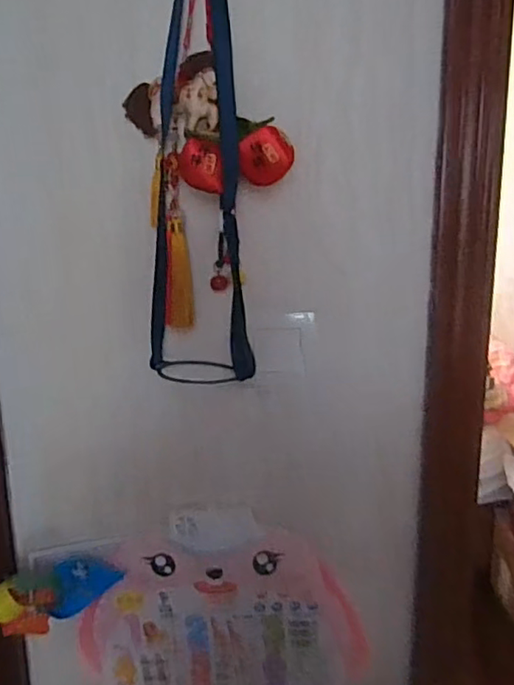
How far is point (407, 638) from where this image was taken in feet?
2.632

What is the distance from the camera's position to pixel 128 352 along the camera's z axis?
712 millimetres

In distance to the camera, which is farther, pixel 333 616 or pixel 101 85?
pixel 333 616

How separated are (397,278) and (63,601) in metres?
0.568

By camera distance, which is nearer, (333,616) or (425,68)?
(425,68)

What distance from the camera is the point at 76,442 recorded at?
73.1cm

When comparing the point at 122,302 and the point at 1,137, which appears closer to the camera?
the point at 1,137

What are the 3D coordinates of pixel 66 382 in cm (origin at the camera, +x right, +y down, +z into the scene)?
(-23.3, 4.7, 71.1)

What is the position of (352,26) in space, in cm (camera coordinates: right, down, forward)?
(9.6, -32.1, 58.3)

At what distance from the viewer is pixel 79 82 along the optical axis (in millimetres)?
603

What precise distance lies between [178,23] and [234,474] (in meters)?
0.516

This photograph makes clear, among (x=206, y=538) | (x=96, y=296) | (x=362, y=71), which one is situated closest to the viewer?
(x=362, y=71)

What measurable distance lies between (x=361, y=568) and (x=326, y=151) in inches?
19.83

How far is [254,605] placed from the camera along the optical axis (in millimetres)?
793

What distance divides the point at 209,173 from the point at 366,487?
416 mm

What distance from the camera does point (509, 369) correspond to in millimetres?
2657

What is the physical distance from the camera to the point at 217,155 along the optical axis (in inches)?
22.26

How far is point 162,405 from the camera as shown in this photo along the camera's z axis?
2.386 ft

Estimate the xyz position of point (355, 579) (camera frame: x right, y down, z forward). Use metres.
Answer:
(0.118, 0.290, 0.774)

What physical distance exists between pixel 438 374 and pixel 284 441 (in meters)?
0.195

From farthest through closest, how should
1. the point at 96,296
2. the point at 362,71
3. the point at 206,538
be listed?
1. the point at 206,538
2. the point at 96,296
3. the point at 362,71

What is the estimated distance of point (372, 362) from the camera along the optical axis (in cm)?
70.1

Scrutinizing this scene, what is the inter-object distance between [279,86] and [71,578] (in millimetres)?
643
